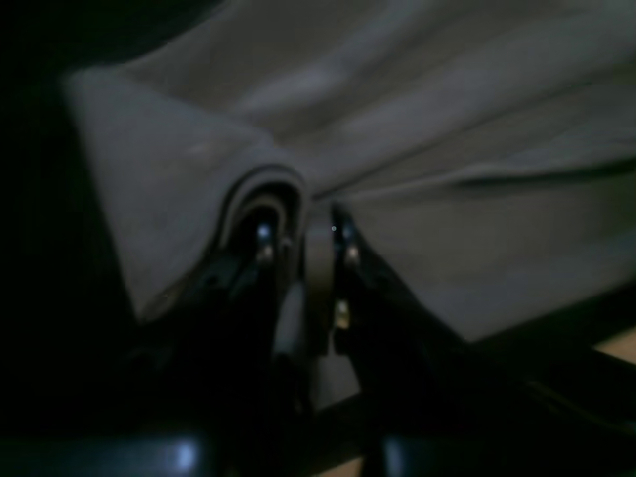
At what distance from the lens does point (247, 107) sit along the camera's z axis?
0.544 feet

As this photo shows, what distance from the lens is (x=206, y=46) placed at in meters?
0.17

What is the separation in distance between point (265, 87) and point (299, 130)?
0.03 meters

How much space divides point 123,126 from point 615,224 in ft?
0.78

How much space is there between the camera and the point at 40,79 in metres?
0.17

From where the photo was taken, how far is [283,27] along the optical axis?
168mm

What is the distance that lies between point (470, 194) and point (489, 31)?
0.241ft

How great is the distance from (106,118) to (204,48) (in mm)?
57

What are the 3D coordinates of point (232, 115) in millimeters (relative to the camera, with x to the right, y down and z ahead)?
(-40, -57, 166)

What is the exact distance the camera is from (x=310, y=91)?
164mm

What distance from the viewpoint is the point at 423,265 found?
170 millimetres

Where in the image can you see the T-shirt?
(467, 132)

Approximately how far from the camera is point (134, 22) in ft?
0.55

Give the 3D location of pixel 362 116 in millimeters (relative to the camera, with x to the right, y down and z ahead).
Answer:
(20, -55, 166)

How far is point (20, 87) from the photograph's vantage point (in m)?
0.17
